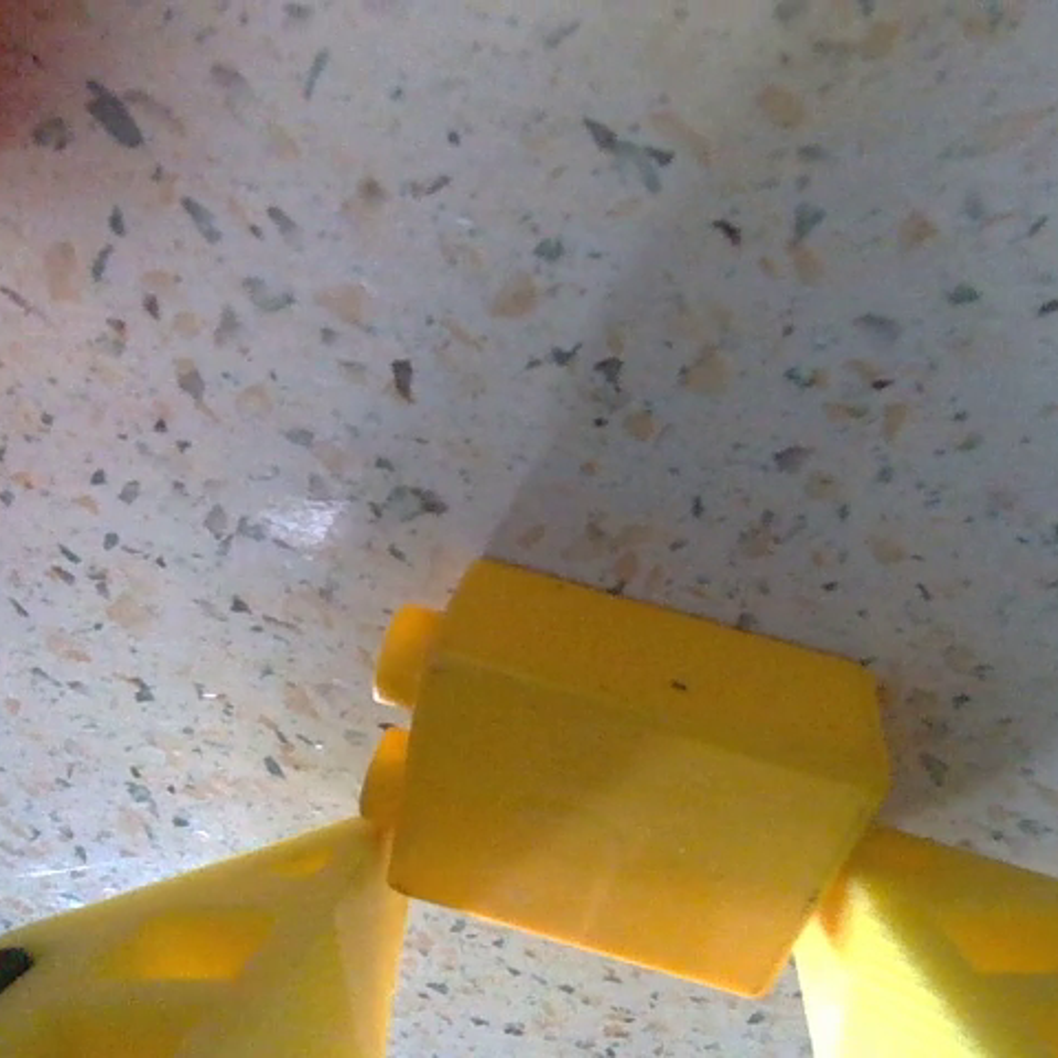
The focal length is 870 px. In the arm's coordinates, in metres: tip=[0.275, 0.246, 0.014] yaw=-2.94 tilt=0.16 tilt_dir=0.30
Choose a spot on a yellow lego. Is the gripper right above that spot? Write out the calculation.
Yellow lego: pixel (640, 783)
Where the gripper would land: (595, 858)
Offset right in the picture ~ 0.005 m
Offset up in the picture ~ 0.020 m
Picture right, in the arm's axes = (cos(yaw), sin(yaw)) = (cos(-2.94), sin(-2.94)) = (-0.980, -0.200)
Picture up, in the arm's axes = (-sin(yaw), cos(yaw)) = (0.200, -0.980)
Move = offset right * picture right + offset up * picture up = 0.005 * (-0.980, -0.200) + 0.020 * (0.200, -0.980) = (-0.001, -0.021) m
New position = tip + move = (0.275, 0.246) + (-0.001, -0.021) = (0.274, 0.225) m
Distance to move = sqrt((-0.001)**2 + (-0.021)**2) = 0.021 m
Lined up (within 0.02 m)? 0.021 >= 0.02, so no
